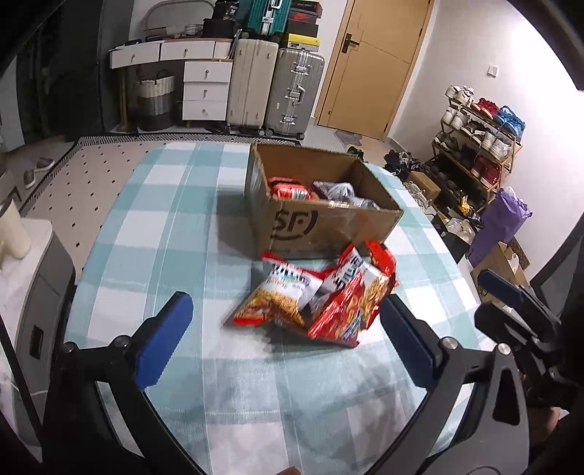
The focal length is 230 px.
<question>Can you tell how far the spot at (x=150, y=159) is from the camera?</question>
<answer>0.505 metres</answer>
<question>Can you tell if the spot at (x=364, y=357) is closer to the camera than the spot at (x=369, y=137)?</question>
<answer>Yes</answer>
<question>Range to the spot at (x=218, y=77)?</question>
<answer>1.600 metres</answer>
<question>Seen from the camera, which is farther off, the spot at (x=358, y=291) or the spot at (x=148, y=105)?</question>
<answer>The spot at (x=148, y=105)</answer>
